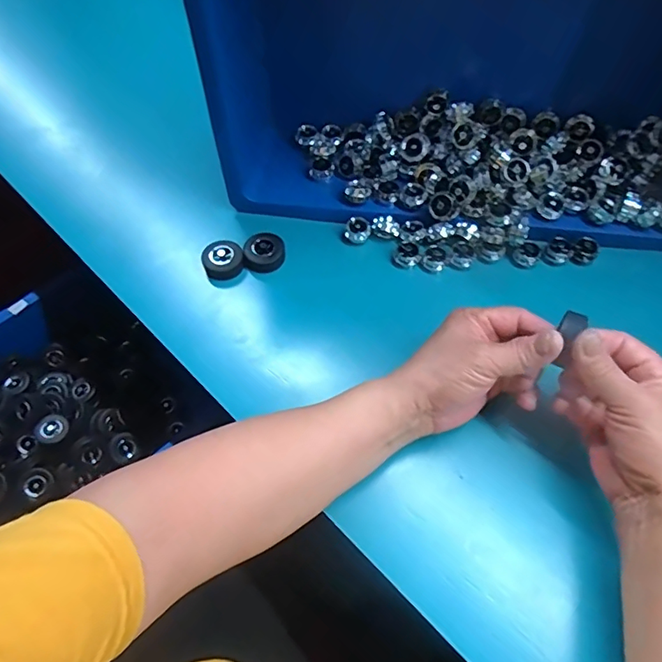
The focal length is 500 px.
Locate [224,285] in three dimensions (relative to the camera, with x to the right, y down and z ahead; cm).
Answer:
(-10.0, -4.3, 46.8)

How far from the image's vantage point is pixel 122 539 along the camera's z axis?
271mm

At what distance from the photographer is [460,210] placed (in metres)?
0.46

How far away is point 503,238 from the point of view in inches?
18.17

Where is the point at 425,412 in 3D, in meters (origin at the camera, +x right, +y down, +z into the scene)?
(0.064, 0.055, 0.339)

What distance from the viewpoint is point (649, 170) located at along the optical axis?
0.48 meters

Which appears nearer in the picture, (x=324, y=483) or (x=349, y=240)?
(x=324, y=483)

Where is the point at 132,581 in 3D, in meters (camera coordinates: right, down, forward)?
(-0.106, 0.134, 0.268)

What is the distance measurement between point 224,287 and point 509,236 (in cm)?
26.8

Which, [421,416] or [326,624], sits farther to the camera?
[326,624]

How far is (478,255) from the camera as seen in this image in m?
0.47

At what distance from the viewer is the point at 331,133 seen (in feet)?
1.73

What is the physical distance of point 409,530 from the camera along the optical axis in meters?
0.35

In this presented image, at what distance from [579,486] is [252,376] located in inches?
10.02

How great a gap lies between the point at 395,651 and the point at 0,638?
40.7 centimetres

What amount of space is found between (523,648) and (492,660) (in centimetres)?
2.1

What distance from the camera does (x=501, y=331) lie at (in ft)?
1.16

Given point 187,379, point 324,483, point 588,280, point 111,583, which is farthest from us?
point 187,379

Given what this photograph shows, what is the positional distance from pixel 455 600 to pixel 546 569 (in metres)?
0.06

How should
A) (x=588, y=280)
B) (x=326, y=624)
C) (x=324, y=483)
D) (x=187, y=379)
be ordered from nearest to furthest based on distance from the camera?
(x=324, y=483) < (x=588, y=280) < (x=326, y=624) < (x=187, y=379)

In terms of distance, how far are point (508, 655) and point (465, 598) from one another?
3.8 cm

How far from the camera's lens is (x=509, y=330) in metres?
0.35

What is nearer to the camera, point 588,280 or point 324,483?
point 324,483
